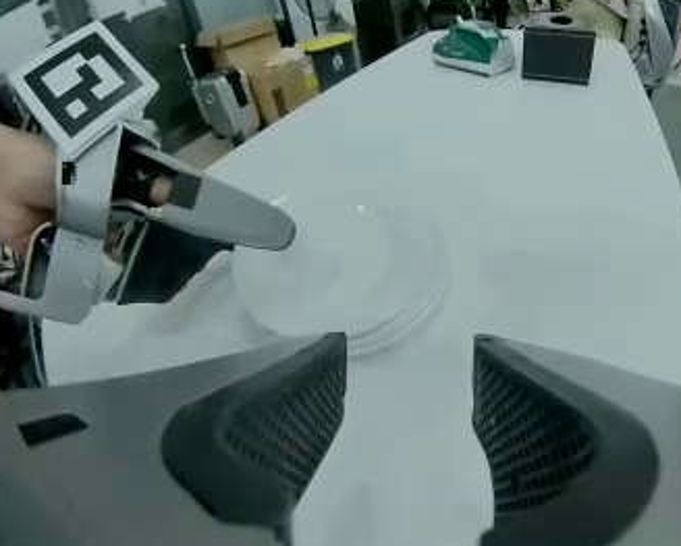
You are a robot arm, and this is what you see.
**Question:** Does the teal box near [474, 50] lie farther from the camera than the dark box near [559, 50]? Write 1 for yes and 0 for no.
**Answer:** 1

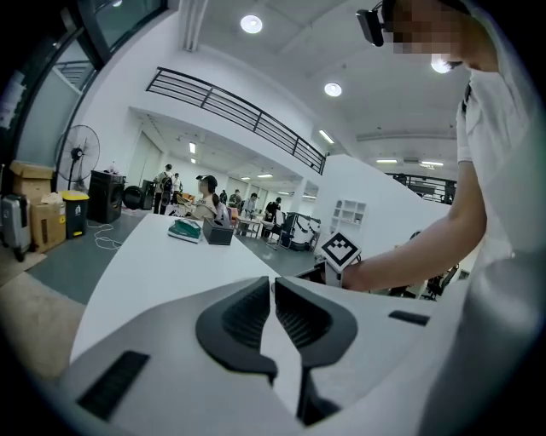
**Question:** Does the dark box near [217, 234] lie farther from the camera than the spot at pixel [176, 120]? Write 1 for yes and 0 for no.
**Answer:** 0

